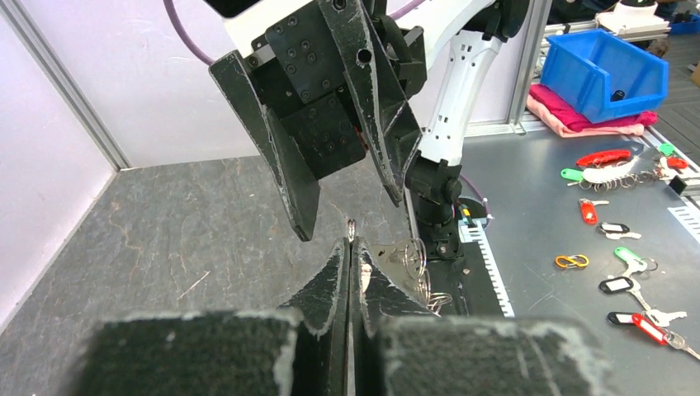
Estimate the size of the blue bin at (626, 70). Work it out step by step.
Real size ≈ 26.1 cm
Opposite edges: (549, 51), (658, 106)
Apparent size = √((658 − 549)² + (106 − 51)²) = 122 px
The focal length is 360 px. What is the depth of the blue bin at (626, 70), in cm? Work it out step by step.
Distance = focal length × real size / apparent size = 360 × 26.1 / 122 = 77.0 cm
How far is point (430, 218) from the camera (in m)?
0.632
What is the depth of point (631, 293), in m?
0.531
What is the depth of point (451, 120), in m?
0.530
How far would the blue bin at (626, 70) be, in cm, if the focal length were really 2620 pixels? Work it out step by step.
Distance = focal length × real size / apparent size = 2620 × 26.1 / 122 = 560.5 cm
